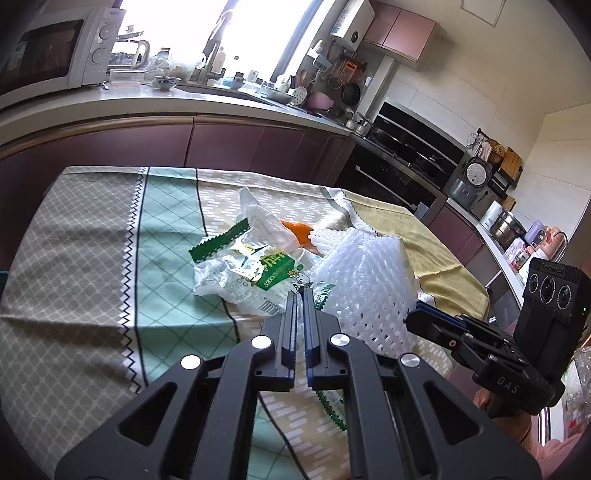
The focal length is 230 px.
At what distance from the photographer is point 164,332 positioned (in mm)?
142

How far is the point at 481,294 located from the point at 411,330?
57.7cm

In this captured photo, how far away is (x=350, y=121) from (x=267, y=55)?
94.9 centimetres

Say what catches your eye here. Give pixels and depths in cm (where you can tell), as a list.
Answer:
- patterned tablecloth (92, 266)
- orange peel (299, 231)
- clear green-printed snack wrapper (255, 273)
- kitchen counter (148, 100): 37.9 cm
- oven (383, 182): 162.9 cm

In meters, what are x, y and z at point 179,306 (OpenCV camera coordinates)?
(-0.101, 0.058, 0.169)

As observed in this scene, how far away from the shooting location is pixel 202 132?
1.953 feet

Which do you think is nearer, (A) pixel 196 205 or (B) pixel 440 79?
(A) pixel 196 205

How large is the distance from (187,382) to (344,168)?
5.943 ft

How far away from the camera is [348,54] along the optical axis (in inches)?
62.30

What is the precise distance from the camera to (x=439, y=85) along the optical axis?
4.778ft

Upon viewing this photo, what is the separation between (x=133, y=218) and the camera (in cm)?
21.3

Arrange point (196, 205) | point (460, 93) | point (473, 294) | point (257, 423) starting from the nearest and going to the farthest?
point (257, 423) < point (196, 205) < point (473, 294) < point (460, 93)

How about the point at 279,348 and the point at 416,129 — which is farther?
the point at 416,129

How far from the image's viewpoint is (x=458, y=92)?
4.518ft

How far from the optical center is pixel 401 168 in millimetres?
1490

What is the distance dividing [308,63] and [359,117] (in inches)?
27.71

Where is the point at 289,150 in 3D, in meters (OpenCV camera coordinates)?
(-0.044, -0.445, 1.084)

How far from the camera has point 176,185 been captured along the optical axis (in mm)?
297
